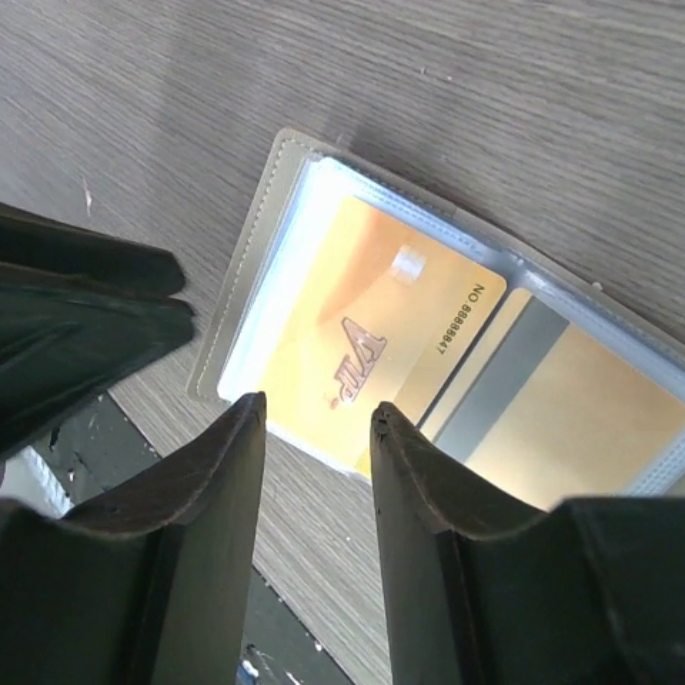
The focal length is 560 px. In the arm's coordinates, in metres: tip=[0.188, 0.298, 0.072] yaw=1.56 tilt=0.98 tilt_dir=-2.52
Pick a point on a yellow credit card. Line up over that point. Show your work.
Yellow credit card: pixel (391, 307)
Where the gripper would land: (395, 387)
Offset right in the image: about 0.001 m
Offset up in the image: about 0.026 m
Image right, in the arm's axes = (cos(yaw), sin(yaw)) = (cos(1.56), sin(1.56)) = (0.011, 1.000)
Image up, in the arm's axes = (-sin(yaw), cos(yaw)) = (-1.000, 0.011)
Move = offset right * image right + offset up * image up = 0.001 * (0.011, 1.000) + 0.026 * (-1.000, 0.011) = (-0.026, 0.001) m
Target = tip + move = (0.188, 0.298) + (-0.026, 0.001) = (0.162, 0.299) m
Length of the move = sqrt((-0.026)^2 + 0.001^2) = 0.026 m
Lined up to begin with (within 0.02 m)? 0.026 >= 0.02, so no
